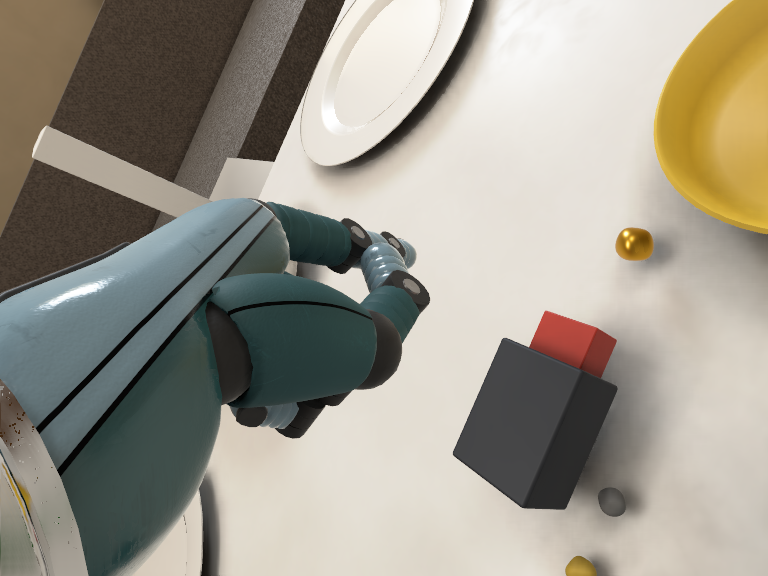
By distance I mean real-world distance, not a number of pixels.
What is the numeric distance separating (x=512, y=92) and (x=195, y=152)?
1.96 m

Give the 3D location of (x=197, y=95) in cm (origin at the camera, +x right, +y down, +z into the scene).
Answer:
(-85.7, -88.5, 215.8)

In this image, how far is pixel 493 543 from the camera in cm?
29.5

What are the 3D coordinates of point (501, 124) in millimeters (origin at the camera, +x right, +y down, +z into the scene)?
(102, -142, 409)

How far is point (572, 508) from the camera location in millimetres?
268

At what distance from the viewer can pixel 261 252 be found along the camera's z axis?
0.330ft

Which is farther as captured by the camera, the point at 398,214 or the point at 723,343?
the point at 398,214

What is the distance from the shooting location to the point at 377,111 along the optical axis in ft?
1.83

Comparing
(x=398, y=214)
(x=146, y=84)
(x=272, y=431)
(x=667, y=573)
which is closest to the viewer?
(x=667, y=573)

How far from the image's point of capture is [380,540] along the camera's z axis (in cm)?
36.0

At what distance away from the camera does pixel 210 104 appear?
2156mm

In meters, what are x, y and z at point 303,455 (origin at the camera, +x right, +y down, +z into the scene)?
(-0.079, 0.164, 0.461)

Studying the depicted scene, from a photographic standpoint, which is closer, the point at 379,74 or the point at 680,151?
the point at 680,151

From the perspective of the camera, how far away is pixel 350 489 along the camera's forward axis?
400 mm

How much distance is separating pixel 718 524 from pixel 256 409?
0.23m

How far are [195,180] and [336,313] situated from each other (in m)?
2.04

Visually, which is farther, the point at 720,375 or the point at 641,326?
the point at 641,326

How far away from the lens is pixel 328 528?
1.326 feet

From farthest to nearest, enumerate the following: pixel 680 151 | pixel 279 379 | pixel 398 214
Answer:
pixel 398 214, pixel 680 151, pixel 279 379

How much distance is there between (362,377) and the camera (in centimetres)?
10.1

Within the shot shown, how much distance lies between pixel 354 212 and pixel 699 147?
0.34 metres

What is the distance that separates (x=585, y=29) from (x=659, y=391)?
0.946ft

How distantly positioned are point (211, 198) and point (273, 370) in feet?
5.80
